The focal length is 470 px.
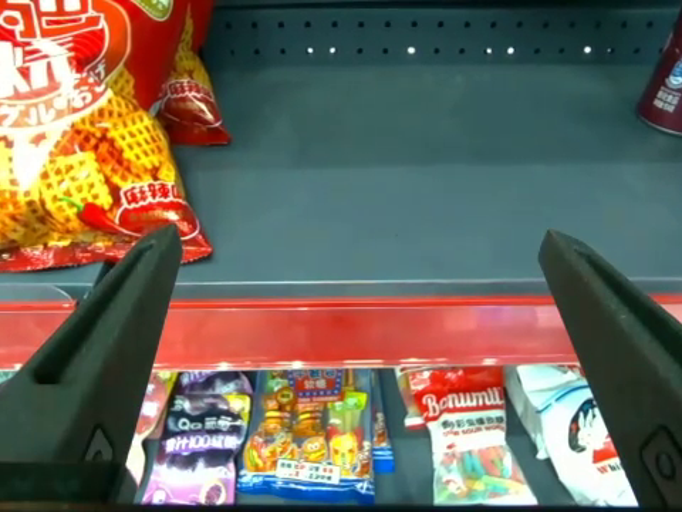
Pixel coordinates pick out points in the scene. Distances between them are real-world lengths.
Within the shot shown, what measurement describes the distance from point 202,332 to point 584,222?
0.21 meters

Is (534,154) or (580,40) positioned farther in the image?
(580,40)

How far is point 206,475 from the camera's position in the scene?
480 mm

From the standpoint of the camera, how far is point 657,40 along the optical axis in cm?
40.6

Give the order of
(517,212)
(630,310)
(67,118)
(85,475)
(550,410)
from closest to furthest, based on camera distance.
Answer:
(85,475)
(630,310)
(67,118)
(517,212)
(550,410)

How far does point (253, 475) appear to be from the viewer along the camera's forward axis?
1.560ft

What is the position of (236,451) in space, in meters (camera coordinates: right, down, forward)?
(-0.114, 0.212, 0.496)

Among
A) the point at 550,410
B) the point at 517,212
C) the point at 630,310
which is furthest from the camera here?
the point at 550,410

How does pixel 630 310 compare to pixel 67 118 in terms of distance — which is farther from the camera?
pixel 67 118

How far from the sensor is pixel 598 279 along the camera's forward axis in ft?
0.35

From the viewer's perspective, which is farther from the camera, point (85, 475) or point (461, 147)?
point (461, 147)

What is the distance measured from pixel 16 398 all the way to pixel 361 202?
215mm

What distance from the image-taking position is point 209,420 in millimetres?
523

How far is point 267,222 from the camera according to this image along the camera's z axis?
0.830ft

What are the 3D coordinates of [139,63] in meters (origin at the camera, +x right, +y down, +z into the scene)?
(-0.103, -0.098, 0.235)

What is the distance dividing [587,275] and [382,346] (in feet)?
0.42

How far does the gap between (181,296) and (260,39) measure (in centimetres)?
26.4

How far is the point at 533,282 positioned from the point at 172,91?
0.785ft

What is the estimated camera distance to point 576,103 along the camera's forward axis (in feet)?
1.19

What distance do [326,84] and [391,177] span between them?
136 mm

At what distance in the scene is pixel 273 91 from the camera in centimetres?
36.7

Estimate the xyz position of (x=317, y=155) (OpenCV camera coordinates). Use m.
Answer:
(-0.016, -0.065, 0.302)

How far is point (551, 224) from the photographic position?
0.847 feet
